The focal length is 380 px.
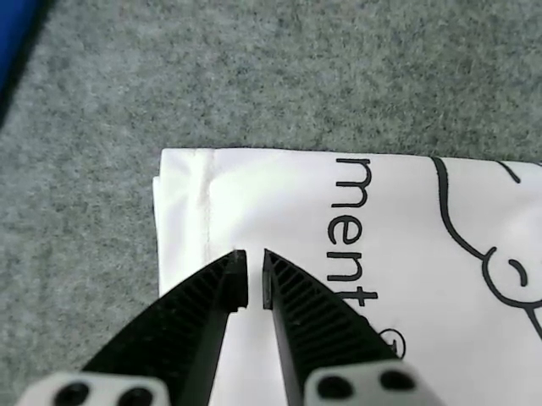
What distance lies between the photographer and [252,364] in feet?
0.49

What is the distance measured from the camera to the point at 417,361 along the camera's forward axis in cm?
14.7

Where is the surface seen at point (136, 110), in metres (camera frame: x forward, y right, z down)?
(0.163, -0.052, -0.037)

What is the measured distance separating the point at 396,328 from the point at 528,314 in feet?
0.17

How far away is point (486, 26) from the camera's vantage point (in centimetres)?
16.0

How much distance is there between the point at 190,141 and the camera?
0.533 ft

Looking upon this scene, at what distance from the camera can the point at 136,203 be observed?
16.2 centimetres

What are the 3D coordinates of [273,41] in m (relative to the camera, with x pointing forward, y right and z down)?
(0.162, 0.006, -0.066)

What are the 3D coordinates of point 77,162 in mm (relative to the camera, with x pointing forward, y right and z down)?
(163, -77, -15)

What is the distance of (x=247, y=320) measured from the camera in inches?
5.83

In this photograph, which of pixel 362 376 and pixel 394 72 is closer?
pixel 362 376

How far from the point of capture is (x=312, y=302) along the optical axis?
103 mm

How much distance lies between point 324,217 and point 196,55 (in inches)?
3.40

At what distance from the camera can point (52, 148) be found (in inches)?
6.41

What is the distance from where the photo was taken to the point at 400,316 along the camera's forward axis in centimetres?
14.8

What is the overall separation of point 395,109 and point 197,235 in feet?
0.32

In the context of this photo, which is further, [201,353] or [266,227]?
[266,227]

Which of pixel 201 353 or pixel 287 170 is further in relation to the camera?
pixel 287 170

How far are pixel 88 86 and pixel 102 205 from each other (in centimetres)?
5.0

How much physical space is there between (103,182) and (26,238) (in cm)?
4.0

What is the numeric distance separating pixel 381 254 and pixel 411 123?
0.185 ft
